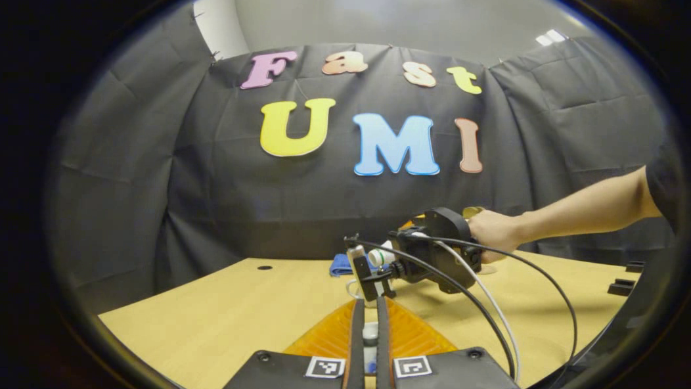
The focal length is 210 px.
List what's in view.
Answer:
There are colorful letters, a black backdrop, a table, a blue cloth, a person's arm, a black device with cables, and a gripper with markers.
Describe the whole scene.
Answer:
A fisheye view shows a light wooden-looking table in front of a black cloth backdrop with colorful letters on it. A person's arm reaches in from the right, holding a black handheld device with cables. The camera's own gripper, with orange parts and black-and-white markers, is at the bottom.
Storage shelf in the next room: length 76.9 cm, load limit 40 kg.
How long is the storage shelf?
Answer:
The storage shelf is 76.9 cm long.
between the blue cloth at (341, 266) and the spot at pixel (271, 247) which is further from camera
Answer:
The spot at pixel (271, 247).
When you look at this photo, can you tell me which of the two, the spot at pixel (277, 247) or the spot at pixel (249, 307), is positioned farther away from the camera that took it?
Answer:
The spot at pixel (277, 247).
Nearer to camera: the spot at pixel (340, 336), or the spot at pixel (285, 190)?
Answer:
The spot at pixel (340, 336).
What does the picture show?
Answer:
It shows a gripper's view of a person holding a black device over a table, with a black backdrop and colorful letters behind.
